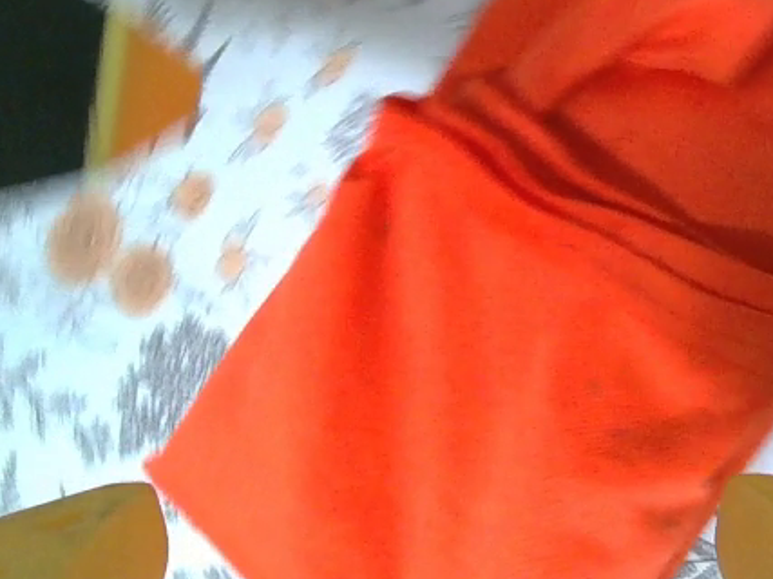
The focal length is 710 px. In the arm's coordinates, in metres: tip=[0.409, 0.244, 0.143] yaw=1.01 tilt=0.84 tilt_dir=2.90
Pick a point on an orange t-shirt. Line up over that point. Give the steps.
Orange t-shirt: pixel (572, 265)
Going straight down, the gripper lands at: (564, 503)
Gap right in the picture ~ 0.007 m
Gap up in the picture ~ 0.066 m
Picture right, in the arm's axes = (cos(yaw), sin(yaw)) = (cos(1.01), sin(1.01)) = (0.532, 0.847)
Picture up, in the arm's axes = (-sin(yaw), cos(yaw)) = (-0.847, 0.532)
Move = gap right * picture right + gap up * picture up = 0.007 * (0.532, 0.847) + 0.066 * (-0.847, 0.532) = (-0.052, 0.041) m
Target = tip + move = (0.409, 0.244) + (-0.052, 0.041) = (0.357, 0.285) m
Distance to move = sqrt((-0.052)**2 + 0.041**2) = 0.066 m
Lined up before moving (within 0.02 m)? 0.066 >= 0.02, so no
